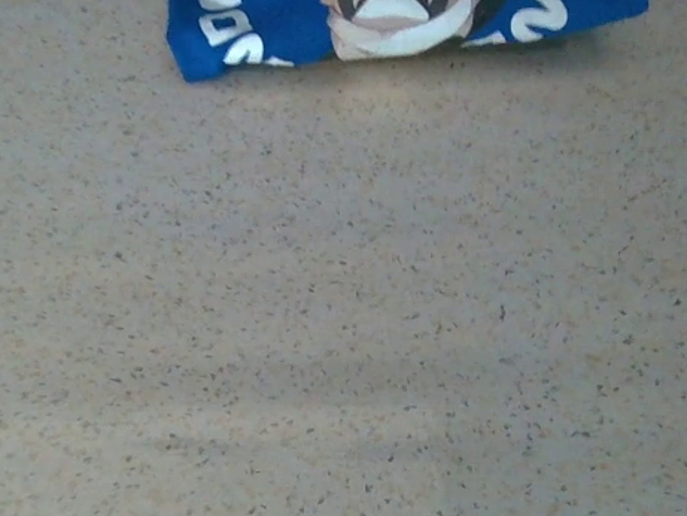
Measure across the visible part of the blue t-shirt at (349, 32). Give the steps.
Physical span ≈ 22.8 cm
Endpoints: (167, 32), (572, 32)
Apparent span = 572 - 167 = 405 px
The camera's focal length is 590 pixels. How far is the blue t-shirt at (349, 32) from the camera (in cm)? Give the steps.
Distance from the camera = focal length · physical span / apparent span = 590 · 22.8 / 405 = 33.2 cm
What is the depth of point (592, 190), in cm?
31.0
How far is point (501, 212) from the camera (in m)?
0.305
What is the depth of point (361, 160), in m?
0.321
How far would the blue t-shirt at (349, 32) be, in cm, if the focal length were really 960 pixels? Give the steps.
Distance from the camera = focal length · physical span / apparent span = 960 · 22.8 / 405 = 54.0 cm
